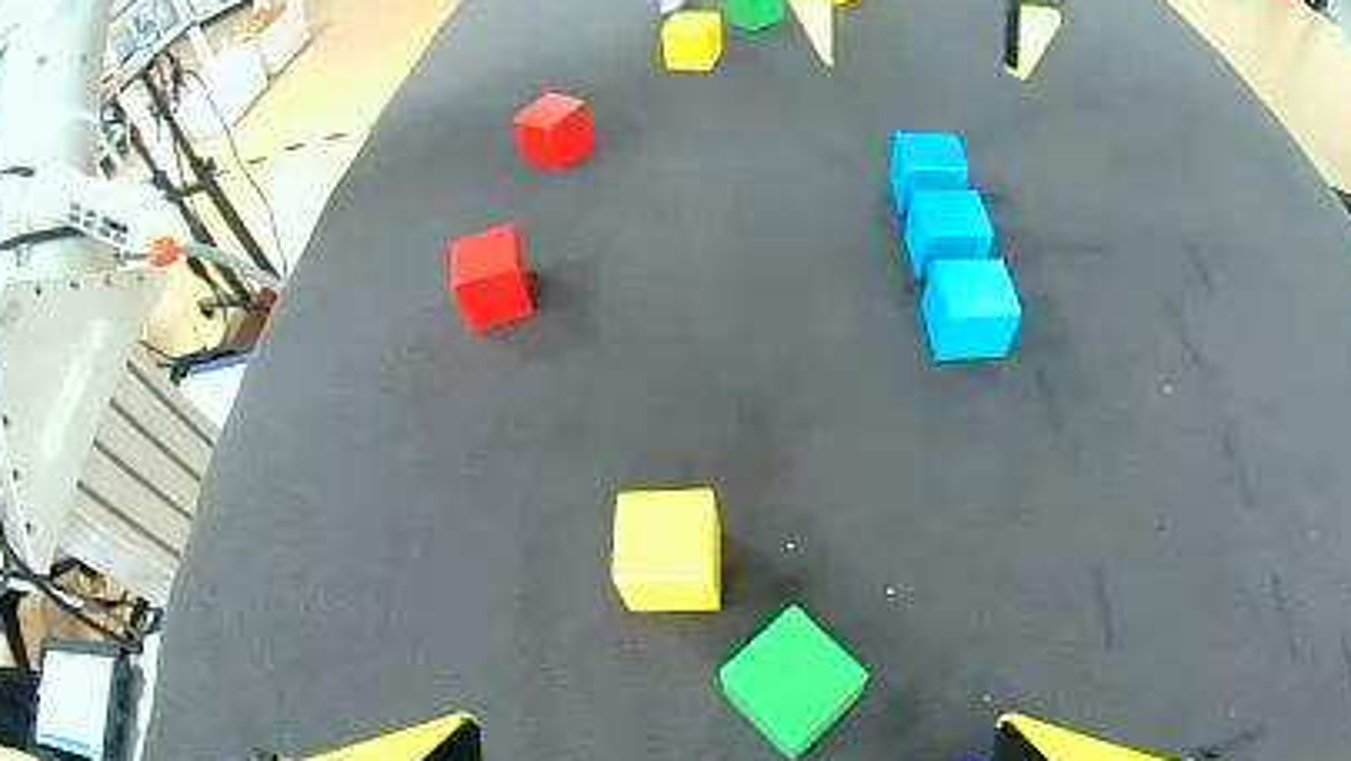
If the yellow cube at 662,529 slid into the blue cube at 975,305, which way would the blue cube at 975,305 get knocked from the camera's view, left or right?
right
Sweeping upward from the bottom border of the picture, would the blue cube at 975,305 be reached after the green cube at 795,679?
yes
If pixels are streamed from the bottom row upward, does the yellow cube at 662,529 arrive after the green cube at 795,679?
yes
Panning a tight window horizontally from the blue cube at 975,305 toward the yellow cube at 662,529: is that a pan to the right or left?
left
